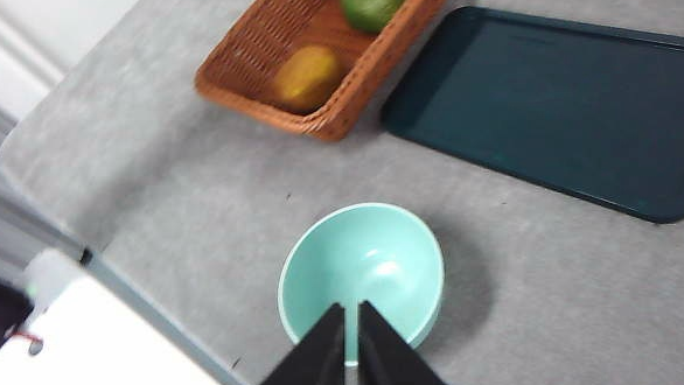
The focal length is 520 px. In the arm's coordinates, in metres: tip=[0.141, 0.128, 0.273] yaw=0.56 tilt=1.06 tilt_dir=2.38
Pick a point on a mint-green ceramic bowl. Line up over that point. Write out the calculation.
Mint-green ceramic bowl: pixel (371, 252)
Spot straight below the gripper: below the picture
Offset right in the picture ≈ -0.079 m
Offset up in the picture ≈ 0.156 m
Picture right, in the arm's axes = (cos(yaw), sin(yaw)) = (cos(0.56), sin(0.56)) = (0.847, 0.531)
Picture up, in the arm's axes = (-sin(yaw), cos(yaw)) = (-0.531, 0.847)
Move = offset right × picture right + offset up × picture up = -0.079 × (0.847, 0.531) + 0.156 × (-0.531, 0.847) = (-0.150, 0.090) m
Goal = tip + move = (0.141, 0.128) + (-0.150, 0.090) = (-0.009, 0.218) m
Length of the move = √((-0.150)² + 0.090²) = 0.175 m
Lined up before moving (within 0.02 m)? 0.175 ≥ 0.02, so no
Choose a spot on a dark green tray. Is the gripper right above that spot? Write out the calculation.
Dark green tray: pixel (594, 113)
Spot straight below the gripper: below the picture
Offset right in the picture ≈ 0.106 m
Offset up in the picture ≈ 0.251 m
Picture right, in the arm's axes = (cos(yaw), sin(yaw)) = (cos(0.56), sin(0.56)) = (0.847, 0.531)
Picture up, in the arm's axes = (-sin(yaw), cos(yaw)) = (-0.531, 0.847)
Move = offset right × picture right + offset up × picture up = 0.106 × (0.847, 0.531) + 0.251 × (-0.531, 0.847) = (-0.043, 0.269) m
Goal = tip + move = (0.141, 0.128) + (-0.043, 0.269) = (0.098, 0.397) m
Length of the move = √((-0.043)² + 0.269²) = 0.272 m
Lined up (within 0.02 m)? 0.272 ≥ 0.02, so no
